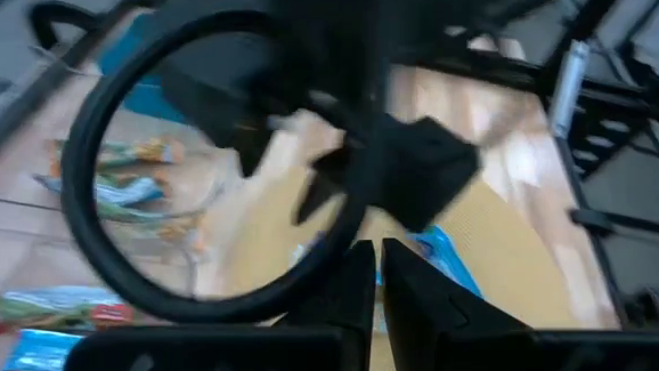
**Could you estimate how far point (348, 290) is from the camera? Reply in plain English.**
It's 0.071 meters away.

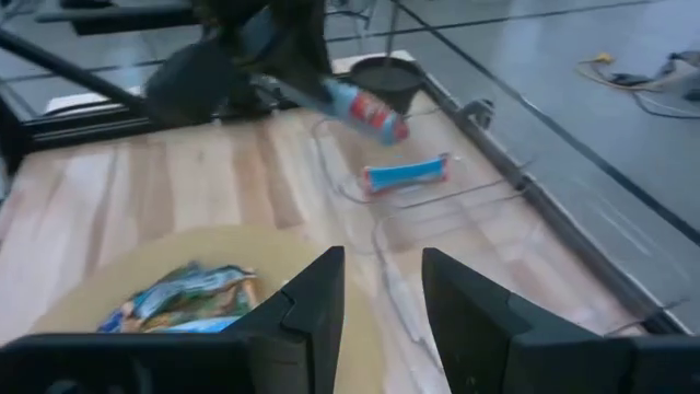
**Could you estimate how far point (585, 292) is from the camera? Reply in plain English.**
It's 0.421 meters away.

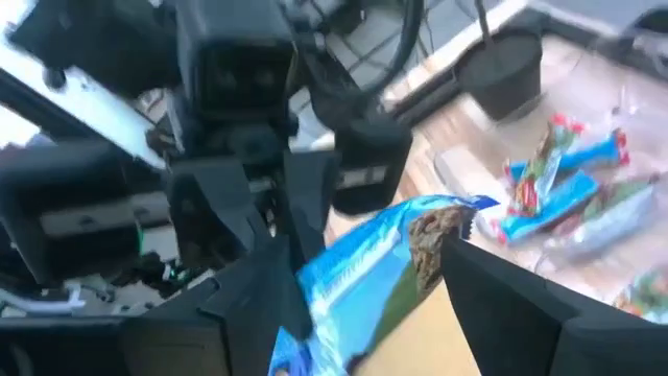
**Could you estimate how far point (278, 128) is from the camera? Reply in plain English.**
It's 0.178 meters away.

